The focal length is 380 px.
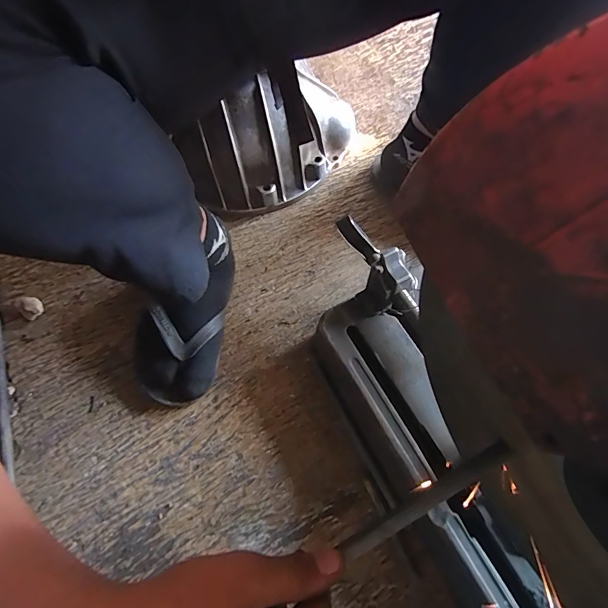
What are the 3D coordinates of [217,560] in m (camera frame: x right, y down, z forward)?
(-0.042, 0.126, 0.185)

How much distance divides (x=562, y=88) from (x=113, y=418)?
51.4 centimetres

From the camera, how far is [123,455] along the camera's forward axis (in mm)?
449

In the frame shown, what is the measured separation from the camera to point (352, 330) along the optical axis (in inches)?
17.16

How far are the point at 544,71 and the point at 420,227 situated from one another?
8.1cm

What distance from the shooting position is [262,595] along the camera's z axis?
7.28 inches

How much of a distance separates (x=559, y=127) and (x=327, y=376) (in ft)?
1.296

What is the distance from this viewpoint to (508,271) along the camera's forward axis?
0.136 metres

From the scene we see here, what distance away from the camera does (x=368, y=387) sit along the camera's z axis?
0.404m

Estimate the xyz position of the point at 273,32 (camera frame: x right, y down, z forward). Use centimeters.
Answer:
(-3.2, -28.0, 40.4)

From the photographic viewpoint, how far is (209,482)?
1.415 ft

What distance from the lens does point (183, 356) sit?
45.4cm

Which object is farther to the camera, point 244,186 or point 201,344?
point 244,186

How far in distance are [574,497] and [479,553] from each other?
193 mm

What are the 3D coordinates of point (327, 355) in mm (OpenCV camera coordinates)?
(30, 65, 477)

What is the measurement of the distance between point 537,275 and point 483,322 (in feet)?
0.125

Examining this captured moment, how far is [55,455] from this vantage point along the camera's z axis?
45.1 centimetres

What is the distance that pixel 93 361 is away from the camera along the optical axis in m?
0.505

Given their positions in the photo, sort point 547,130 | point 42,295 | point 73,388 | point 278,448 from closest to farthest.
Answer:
1. point 547,130
2. point 278,448
3. point 73,388
4. point 42,295

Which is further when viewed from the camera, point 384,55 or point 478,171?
point 384,55

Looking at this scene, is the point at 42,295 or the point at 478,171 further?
the point at 42,295

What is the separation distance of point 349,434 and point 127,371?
29.4 centimetres

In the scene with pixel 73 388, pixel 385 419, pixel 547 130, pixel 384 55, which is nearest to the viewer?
pixel 547 130
